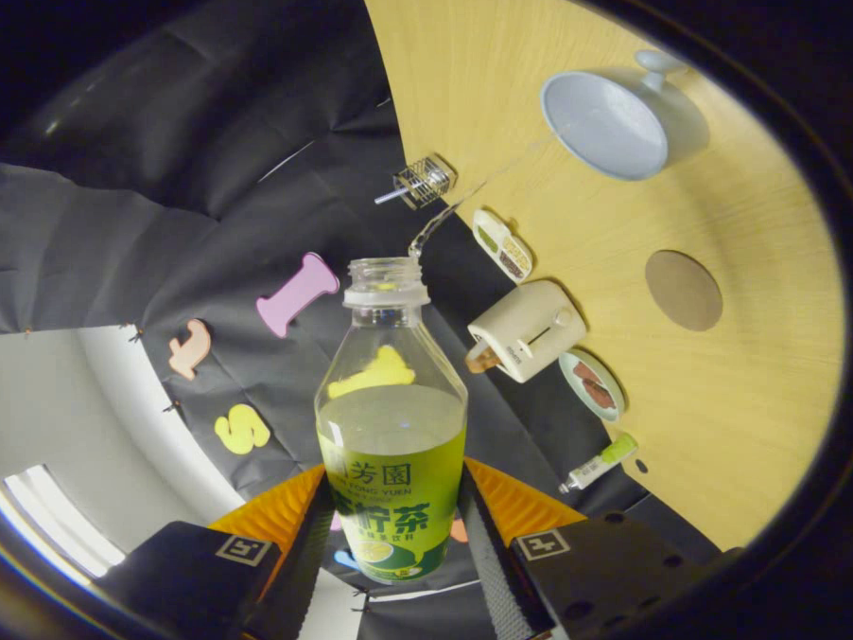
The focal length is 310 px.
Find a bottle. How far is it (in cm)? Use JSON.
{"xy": [391, 404], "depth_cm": 9.4}
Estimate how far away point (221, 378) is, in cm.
97.5
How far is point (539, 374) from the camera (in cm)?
74.9
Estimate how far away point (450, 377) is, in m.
0.104
